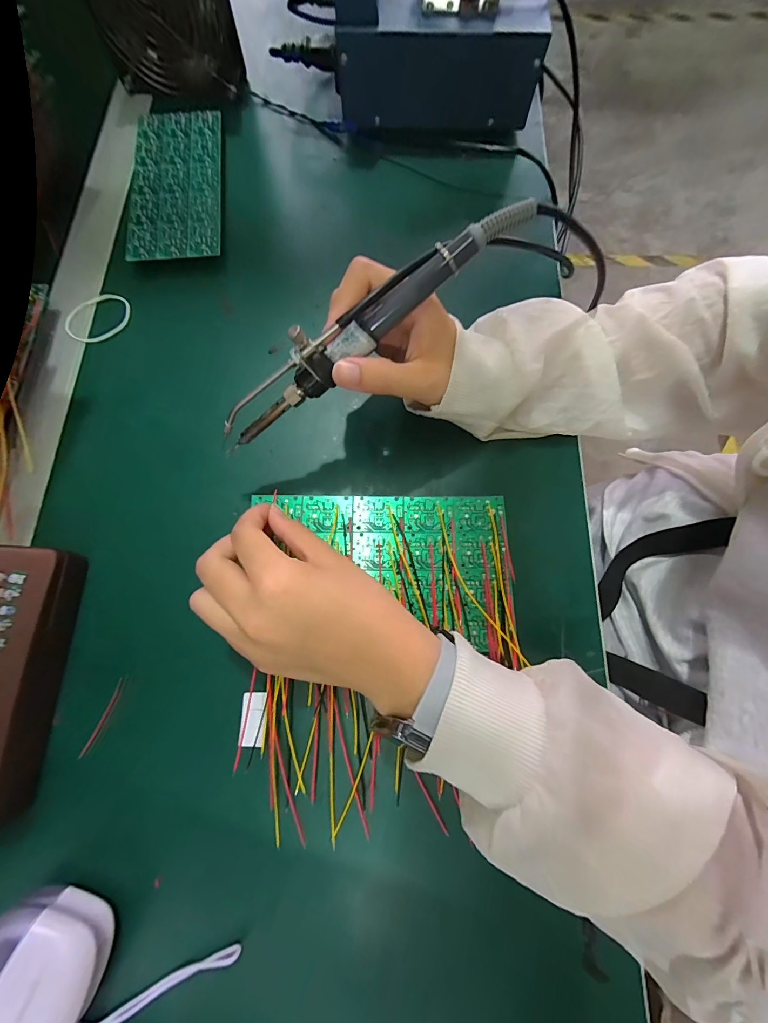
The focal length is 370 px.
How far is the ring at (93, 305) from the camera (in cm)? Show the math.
Endpoints: (65, 334), (131, 305)
Physical span ~ 5.9 cm
Span in the image = sqrt((131 - 65)**2 + (334 - 305)**2) = 72 px
Depth = focal length * physical span / span in the image = 370 * 5.9 / 72 = 30.3 cm
